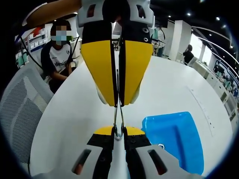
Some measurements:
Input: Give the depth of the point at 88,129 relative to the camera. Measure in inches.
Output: The camera is 5.7 in from the point at 88,129.
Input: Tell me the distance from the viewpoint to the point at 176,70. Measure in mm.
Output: The camera is 447 mm from the point at 176,70.
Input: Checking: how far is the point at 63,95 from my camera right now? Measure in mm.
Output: Estimated at 208 mm.
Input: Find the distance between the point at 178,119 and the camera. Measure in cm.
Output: It's about 13.3 cm away.
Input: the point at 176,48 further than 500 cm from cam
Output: No.
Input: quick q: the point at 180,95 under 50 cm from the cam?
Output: Yes.
